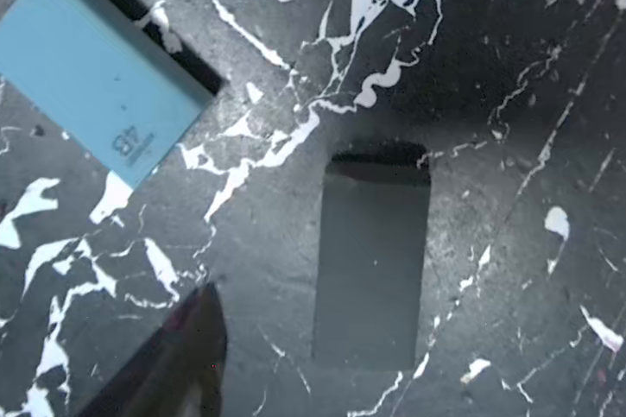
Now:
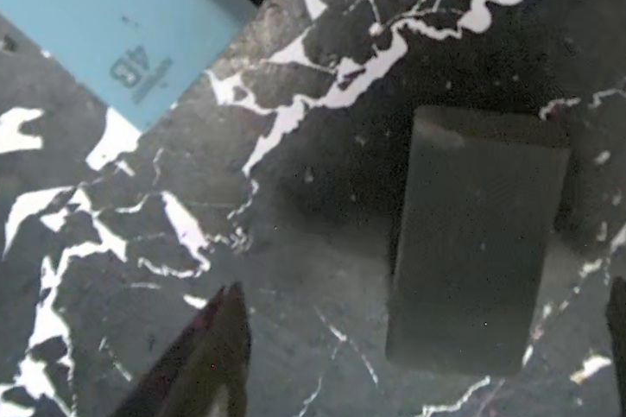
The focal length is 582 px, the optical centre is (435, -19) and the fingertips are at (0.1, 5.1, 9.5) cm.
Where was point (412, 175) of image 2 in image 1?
[326, 214]
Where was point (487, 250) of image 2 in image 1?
[380, 267]
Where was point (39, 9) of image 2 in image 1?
[64, 103]
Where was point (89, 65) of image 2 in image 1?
[97, 140]
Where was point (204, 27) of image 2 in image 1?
[177, 110]
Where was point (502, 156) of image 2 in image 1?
[390, 196]
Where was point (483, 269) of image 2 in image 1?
[379, 284]
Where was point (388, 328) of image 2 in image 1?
[314, 340]
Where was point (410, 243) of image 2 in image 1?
[327, 268]
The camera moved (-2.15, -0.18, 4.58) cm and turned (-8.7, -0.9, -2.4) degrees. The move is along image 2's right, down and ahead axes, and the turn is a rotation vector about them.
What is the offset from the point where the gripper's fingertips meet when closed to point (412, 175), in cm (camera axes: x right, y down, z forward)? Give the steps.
Match in image 1: (326, 214)
Lens distortion: small
With the camera's turn undone = (326, 214) rotated by (8.7, 0.9, 2.4) degrees = (333, 112)
Shift in x = 333 - 412 = -79 px
Pixels from centre = 333 - 435 = -102 px
Depth = (focal length × move right - pixels from centre × move ahead) / shift = (582 × (-2.15) - (-102) × 4.58) / (-79) = (-1251.3 - (-467.16)) / (-79) = -784.14 / (-79) = 9.9 cm
Right of the camera ≈ -0.4 cm
Down from the camera ≈ 3.1 cm
Offset = (right, down, depth) - fingertips = (-0.4, 3.1, 9.9) - (0.1, 5.1, 9.5) = (-0.5, -2.0, 0.4) cm
Between the fingers? maybe
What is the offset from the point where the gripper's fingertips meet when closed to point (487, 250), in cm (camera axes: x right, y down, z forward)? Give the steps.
Match in image 1: (380, 267)
Lens distortion: small
With the camera's turn undone = (380, 267) rotated by (8.7, 0.9, 2.4) degrees = (383, 162)
Shift in x = 383 - 487 = -104 px
Pixels from centre = 383 - 435 = -52 px
Depth = (focal length × move right - pixels from centre × move ahead) / shift = (582 × (-2.15) - (-52) × 4.58) / (-104) = (-1251.3 - (-238.16)) / (-104) = -1013.14 / (-104) = 9.7 cm
Right of the camera ≈ 0.9 cm
Down from the camera ≈ 4.2 cm
Offset = (right, down, depth) - fingertips = (0.9, 4.2, 9.7) - (0.1, 5.1, 9.5) = (0.8, -0.9, 0.2) cm
Between the fingers? maybe
